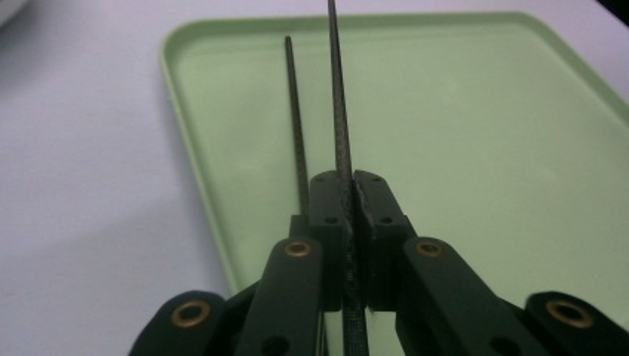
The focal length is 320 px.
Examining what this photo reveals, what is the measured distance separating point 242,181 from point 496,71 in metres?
0.249

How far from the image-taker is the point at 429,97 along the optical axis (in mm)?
237

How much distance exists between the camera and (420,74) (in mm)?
247

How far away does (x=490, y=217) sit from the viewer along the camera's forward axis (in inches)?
7.71

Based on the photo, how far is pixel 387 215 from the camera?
76mm

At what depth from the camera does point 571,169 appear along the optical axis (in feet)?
0.796

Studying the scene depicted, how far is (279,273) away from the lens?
0.060m

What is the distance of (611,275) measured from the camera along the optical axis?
0.201 meters

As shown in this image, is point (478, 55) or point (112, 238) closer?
point (112, 238)

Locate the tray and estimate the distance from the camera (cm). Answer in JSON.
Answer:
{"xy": [482, 111], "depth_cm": 24.7}

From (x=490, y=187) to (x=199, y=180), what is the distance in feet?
0.586

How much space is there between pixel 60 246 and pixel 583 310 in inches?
6.48

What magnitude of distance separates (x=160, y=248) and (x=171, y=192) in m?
0.027

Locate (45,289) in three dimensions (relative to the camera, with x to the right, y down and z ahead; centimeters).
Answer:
(-10.1, 4.2, 12.0)

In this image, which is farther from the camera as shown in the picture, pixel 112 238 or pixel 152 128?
pixel 152 128

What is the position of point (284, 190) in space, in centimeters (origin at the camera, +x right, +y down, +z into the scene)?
(-1.5, 0.7, 16.5)

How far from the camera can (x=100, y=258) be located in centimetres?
13.0

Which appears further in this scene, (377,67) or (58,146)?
(377,67)
